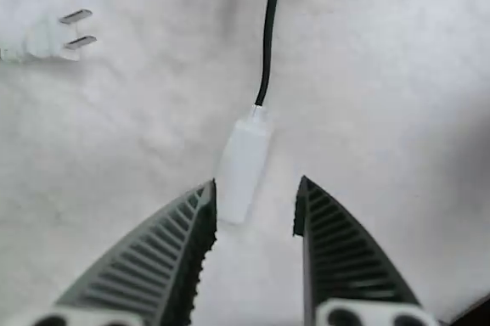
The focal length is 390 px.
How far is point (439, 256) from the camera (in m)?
0.21
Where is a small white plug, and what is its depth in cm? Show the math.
Location: (54, 37)
Edges: (43, 17), (50, 58)
Span in pixels = √((50 - 43)² + (58 - 17)²) = 42 px
True span ≈ 2.0 cm
Depth = focal length × true span / span in pixels = 390 × 2.0 / 42 = 18.6 cm
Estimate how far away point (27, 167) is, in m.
0.20
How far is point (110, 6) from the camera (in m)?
0.17
